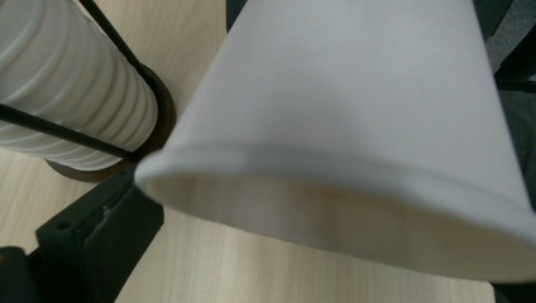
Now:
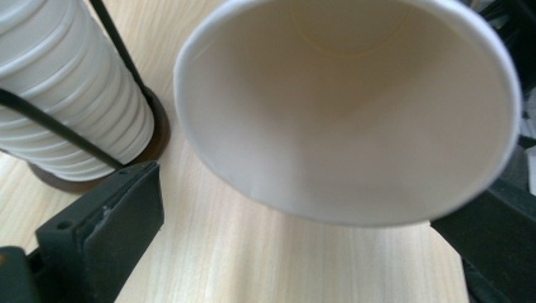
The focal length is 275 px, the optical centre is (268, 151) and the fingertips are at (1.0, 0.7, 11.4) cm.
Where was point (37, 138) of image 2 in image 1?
[36, 138]
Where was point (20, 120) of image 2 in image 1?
[11, 125]
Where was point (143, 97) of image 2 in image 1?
[142, 80]
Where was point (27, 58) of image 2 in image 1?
[2, 61]
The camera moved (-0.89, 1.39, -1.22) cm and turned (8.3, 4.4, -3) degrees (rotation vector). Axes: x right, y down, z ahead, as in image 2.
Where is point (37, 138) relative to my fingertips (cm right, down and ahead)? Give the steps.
Same point in image 1: (36, 138)
Lens distortion: small
Without the rotation = (36, 138) rotated by (-8.3, -4.4, 3) degrees = (-3, 165)
Shift in x = -3 - 37 = -40 px
Pixels from centre = -3 - 268 = -271 px
Depth = (focal length * move right - pixels from centre * move ahead) / shift = (275 * (-0.89) - (-271) * (-1.22)) / (-40) = (-244.75 - 330.62) / (-40) = -575.37 / (-40) = 14.4 cm
Right of the camera = (x - centre x) * depth / focal length = (37 - 268) * 14.4 / 275 = -12.1 cm
Down from the camera = (y - centre y) * depth / focal length = (138 - 151) * 14.4 / 275 = -0.7 cm
Offset = (right, down, depth) - fingertips = (-12.1, -0.7, 14.4) - (1.0, 0.7, 11.4) = (-13.1, -1.4, 3.0) cm
Between the fingers? no
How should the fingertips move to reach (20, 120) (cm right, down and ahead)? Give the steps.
Same point in image 1: (11, 125)
Lens distortion: small
Without the rotation = (11, 125) rotated by (-8.3, -4.4, 3) degrees = (-29, 149)
Shift in x = -29 - 20 = -49 px
Pixels from centre = -29 - 268 = -297 px
Depth = (focal length * move right - pixels from centre * move ahead) / shift = (275 * (-0.89) - (-297) * (-1.22)) / (-49) = (-244.75 - 362.34) / (-49) = -607.09 / (-49) = 12.4 cm
Right of the camera = (x - centre x) * depth / focal length = (20 - 268) * 12.4 / 275 = -11.2 cm
Down from the camera = (y - centre y) * depth / focal length = (120 - 151) * 12.4 / 275 = -1.4 cm
Offset = (right, down, depth) - fingertips = (-11.2, -1.4, 12.4) - (1.0, 0.7, 11.4) = (-12.2, -2.1, 1.0) cm
Between the fingers? no
